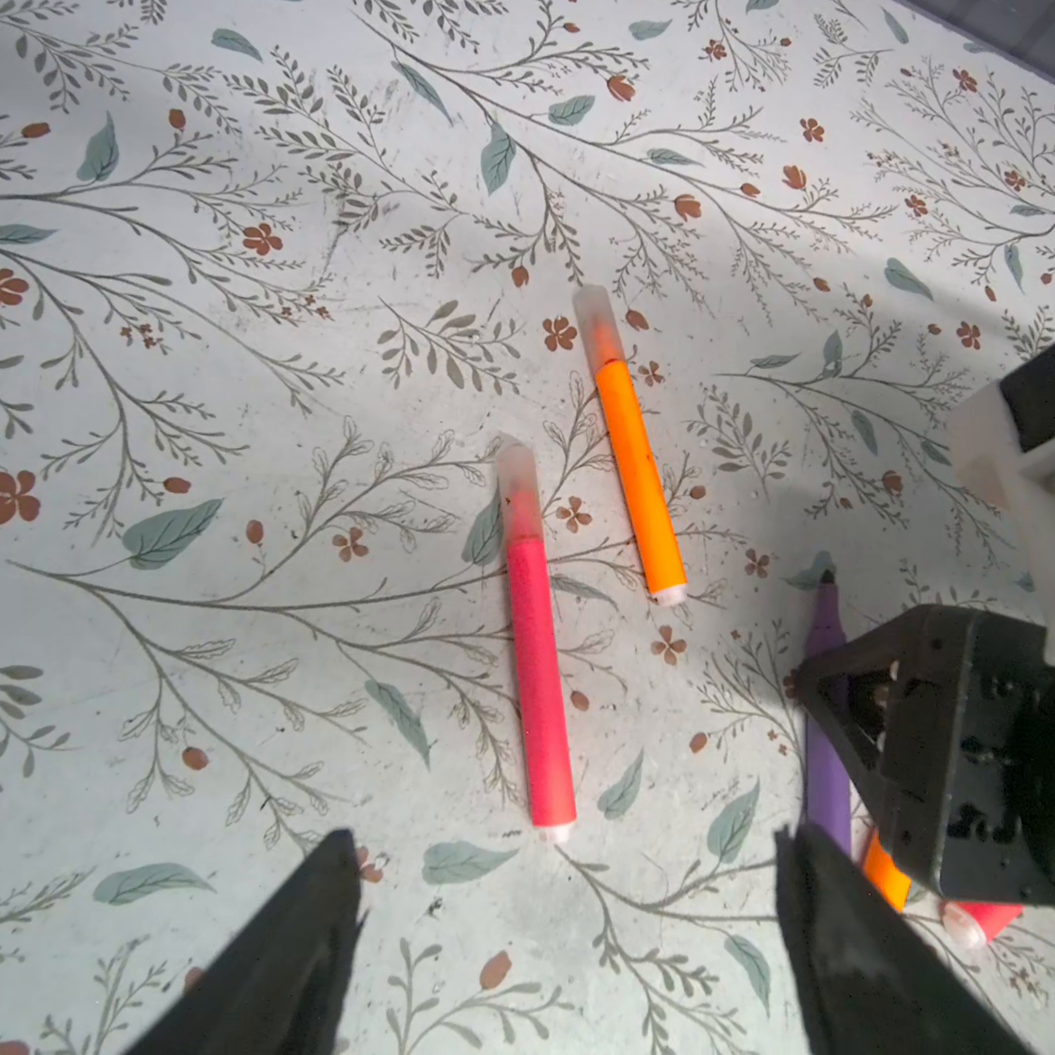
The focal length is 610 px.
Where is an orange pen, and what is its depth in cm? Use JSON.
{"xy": [652, 522], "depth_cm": 24.6}
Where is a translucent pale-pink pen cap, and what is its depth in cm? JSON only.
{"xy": [597, 327], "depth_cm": 27.2}
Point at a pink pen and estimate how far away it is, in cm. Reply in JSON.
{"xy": [525, 549], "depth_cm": 22.9}
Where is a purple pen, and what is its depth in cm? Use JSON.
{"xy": [826, 781], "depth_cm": 24.3}
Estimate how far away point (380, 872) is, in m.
0.199
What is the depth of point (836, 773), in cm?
24.4
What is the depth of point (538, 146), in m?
0.302
